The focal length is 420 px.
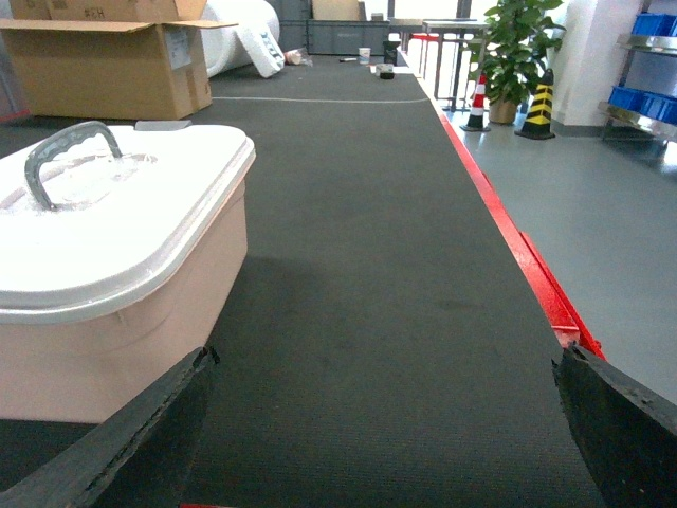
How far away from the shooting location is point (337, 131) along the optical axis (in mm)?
1142

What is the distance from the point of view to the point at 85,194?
1.126ft

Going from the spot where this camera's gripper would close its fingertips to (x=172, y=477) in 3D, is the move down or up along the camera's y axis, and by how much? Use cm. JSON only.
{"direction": "down", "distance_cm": 2.0}

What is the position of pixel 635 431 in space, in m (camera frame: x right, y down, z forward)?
(0.052, 0.030, 0.076)

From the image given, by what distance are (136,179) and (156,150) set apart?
0.075 meters

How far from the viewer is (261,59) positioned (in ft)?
6.293

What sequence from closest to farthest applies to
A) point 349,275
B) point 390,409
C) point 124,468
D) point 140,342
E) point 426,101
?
point 124,468
point 140,342
point 390,409
point 349,275
point 426,101

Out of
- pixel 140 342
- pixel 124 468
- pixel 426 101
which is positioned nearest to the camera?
pixel 124 468

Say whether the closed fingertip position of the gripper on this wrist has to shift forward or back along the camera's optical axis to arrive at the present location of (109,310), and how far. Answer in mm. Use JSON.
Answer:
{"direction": "forward", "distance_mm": 141}

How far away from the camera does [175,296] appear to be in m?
0.317

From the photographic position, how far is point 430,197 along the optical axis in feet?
2.499

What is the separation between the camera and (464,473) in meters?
0.315

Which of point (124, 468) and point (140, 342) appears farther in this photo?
point (140, 342)

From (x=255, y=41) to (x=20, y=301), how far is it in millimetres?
1932

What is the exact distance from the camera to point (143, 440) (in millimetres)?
75

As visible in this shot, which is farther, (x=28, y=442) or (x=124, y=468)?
(x=28, y=442)

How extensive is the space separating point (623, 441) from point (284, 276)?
1.536 ft

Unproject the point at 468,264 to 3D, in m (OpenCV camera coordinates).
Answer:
(0.161, 0.001, 0.560)

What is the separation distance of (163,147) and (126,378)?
247 mm

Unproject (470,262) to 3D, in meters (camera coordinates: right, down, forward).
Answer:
(0.165, -0.001, 0.563)

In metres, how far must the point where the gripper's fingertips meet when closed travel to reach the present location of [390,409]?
0.279

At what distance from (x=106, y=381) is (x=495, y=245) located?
506mm

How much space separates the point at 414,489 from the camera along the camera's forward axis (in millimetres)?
306

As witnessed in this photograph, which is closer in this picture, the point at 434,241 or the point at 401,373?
the point at 401,373

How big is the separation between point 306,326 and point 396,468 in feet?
0.575

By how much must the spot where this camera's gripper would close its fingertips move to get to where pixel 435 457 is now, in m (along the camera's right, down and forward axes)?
(0.060, 0.126, 0.224)

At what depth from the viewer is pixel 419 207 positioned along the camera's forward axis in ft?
2.359
